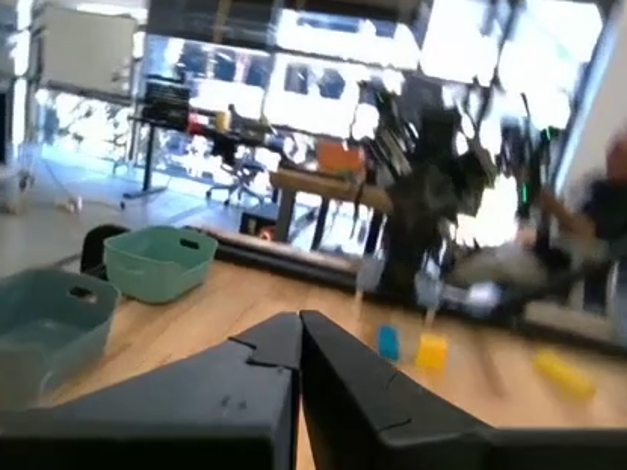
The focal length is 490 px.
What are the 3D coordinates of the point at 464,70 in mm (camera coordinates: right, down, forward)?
(1188, -1315, 4125)

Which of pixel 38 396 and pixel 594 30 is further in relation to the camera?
pixel 594 30

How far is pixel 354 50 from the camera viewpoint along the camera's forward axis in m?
4.201

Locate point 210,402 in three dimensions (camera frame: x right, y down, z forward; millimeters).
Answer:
(-13, 21, 60)

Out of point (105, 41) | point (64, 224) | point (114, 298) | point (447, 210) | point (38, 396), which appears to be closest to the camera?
point (38, 396)

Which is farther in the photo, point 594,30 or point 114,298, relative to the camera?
point 594,30

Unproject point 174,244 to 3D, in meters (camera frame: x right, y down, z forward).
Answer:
(-0.205, 0.013, 0.700)

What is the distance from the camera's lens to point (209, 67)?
4317 millimetres

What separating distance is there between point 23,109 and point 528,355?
4.711 m

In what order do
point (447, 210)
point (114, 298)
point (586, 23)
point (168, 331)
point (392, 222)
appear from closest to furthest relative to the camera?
point (114, 298), point (168, 331), point (447, 210), point (392, 222), point (586, 23)

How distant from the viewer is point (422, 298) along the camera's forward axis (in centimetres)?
75.4

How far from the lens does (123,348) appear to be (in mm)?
466

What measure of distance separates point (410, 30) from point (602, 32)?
1.365 meters

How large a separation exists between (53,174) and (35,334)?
4.709 meters

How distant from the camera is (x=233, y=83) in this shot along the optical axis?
4.339 m

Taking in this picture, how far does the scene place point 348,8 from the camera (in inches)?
163.01

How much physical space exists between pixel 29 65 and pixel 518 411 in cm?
481.0

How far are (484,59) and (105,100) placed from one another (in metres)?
3.283

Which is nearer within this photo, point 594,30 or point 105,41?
point 594,30

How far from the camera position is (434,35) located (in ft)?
13.488

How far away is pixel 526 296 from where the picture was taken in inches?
29.01

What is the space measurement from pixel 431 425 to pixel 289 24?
4521mm

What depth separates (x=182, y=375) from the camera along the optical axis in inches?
2.66
